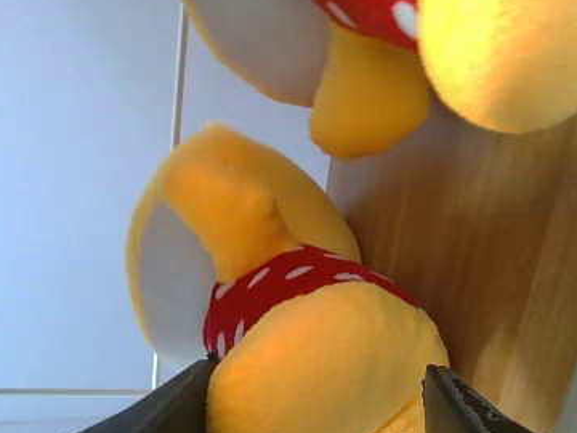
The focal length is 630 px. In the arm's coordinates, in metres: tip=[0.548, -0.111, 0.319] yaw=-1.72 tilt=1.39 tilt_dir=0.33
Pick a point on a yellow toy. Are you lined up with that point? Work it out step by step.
Yellow toy: at (322, 345)
Going straight down, the gripper lands at: (393, 379)
Offset right in the picture ≈ 0.015 m (as if seen from straight overhead; perspective puts the point's pixel left of the landing spot)
Offset up in the picture ≈ 0.006 m
Picture right, in the arm's axes = (cos(yaw), sin(yaw)) = (cos(-1.72), sin(-1.72)) = (-0.149, -0.989)
Picture up, in the arm's axes = (-sin(yaw), cos(yaw)) = (0.989, -0.149)
Move = offset right · picture right + offset up · picture up = 0.015 · (-0.149, -0.989) + 0.006 · (0.989, -0.149) = (0.004, -0.016) m
Target = tip + move = (0.548, -0.111) + (0.004, -0.016) = (0.552, -0.127) m
Length of the move = √(0.004² + (-0.016)²) = 0.016 m
Lined up (within 0.02 m)? 0.016 < 0.02, so yes
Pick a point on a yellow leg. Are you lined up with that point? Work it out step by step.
Yellow leg: at (372, 98)
Going straight down, the gripper lands at: (393, 379)
Offset right in the picture ≈ 0.004 m
Offset up in the picture ≈ 0.072 m
Picture right, in the arm's axes = (cos(yaw), sin(yaw)) = (cos(-1.72), sin(-1.72)) = (-0.149, -0.989)
Picture up, in the arm's axes = (-sin(yaw), cos(yaw)) = (0.989, -0.149)
Move = offset right · picture right + offset up · picture up = 0.004 · (-0.149, -0.989) + 0.072 · (0.989, -0.149) = (0.071, -0.015) m
Target = tip + move = (0.548, -0.111) + (0.071, -0.015) = (0.619, -0.126) m
Length of the move = √(0.071² + (-0.015)²) = 0.073 m
Lined up (within 0.02 m)? 0.073 ≥ 0.02, so no
